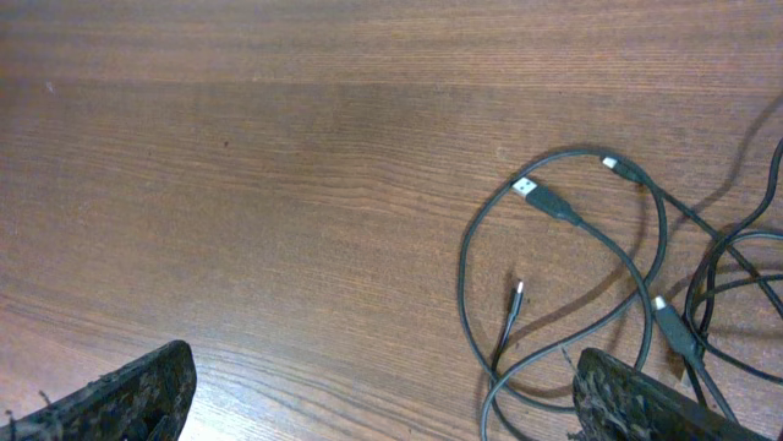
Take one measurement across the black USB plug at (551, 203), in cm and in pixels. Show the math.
Real span ≈ 4.9 cm
Opposite edges: (515, 182), (581, 220)
Apparent span = √((581 − 515)² + (220 − 182)²) = 76 px
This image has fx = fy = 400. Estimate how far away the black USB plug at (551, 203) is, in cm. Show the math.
Depth = focal length × real span ÷ apparent span = 400 × 4.9 ÷ 76 = 25.8 cm
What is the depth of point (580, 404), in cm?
9.3
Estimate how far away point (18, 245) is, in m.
0.436
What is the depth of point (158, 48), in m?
0.427
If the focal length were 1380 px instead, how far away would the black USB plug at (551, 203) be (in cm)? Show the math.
Depth = focal length × real span ÷ apparent span = 1380 × 4.9 ÷ 76 = 89.0 cm
